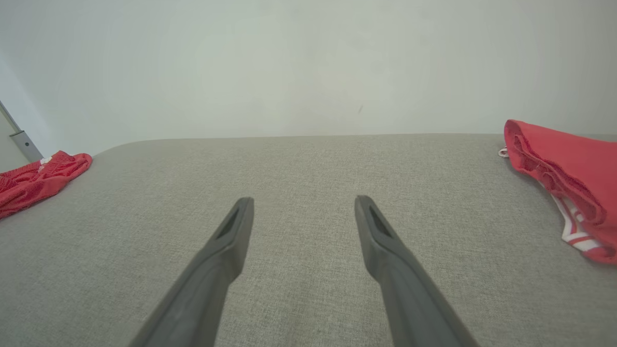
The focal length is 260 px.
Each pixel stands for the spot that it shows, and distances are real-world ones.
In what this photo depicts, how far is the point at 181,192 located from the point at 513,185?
1.191ft

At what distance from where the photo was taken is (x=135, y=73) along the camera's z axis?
687 mm

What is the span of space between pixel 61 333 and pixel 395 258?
0.26m

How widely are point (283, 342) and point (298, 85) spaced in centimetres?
51.6

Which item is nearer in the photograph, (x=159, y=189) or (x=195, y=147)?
(x=159, y=189)

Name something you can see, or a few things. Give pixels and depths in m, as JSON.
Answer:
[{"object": "folded garment", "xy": [576, 187], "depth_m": 0.182}]

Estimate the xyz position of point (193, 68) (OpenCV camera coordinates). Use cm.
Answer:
(-27.4, -25.1, 62.9)

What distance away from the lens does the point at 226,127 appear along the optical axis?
2.222ft

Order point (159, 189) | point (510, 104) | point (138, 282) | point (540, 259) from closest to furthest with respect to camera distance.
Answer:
point (540, 259)
point (138, 282)
point (159, 189)
point (510, 104)

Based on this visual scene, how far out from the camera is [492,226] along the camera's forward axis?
0.642ft

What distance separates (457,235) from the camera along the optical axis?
0.19 m

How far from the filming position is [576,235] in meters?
0.17

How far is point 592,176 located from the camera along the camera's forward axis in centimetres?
18.2

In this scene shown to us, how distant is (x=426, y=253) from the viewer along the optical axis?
184 millimetres

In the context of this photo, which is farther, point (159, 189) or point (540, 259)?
point (159, 189)

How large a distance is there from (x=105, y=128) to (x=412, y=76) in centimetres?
90.9

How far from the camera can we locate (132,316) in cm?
18.2

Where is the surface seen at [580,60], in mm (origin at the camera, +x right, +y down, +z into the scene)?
(454, -190, 405)
